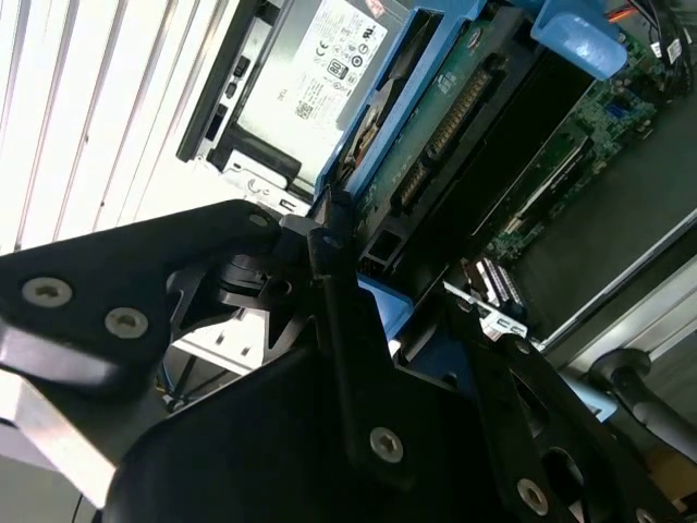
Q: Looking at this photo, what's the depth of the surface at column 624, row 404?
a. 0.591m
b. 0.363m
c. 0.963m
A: a. 0.591m
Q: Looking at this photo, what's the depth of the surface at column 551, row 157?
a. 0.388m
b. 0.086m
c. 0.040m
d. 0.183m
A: a. 0.388m
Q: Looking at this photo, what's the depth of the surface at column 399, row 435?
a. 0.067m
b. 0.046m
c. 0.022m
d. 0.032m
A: a. 0.067m
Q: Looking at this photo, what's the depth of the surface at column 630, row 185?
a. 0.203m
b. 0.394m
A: b. 0.394m
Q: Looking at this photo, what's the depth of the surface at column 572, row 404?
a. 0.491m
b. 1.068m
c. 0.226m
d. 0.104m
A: d. 0.104m
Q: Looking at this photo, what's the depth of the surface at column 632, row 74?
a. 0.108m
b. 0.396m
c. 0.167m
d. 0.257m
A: b. 0.396m
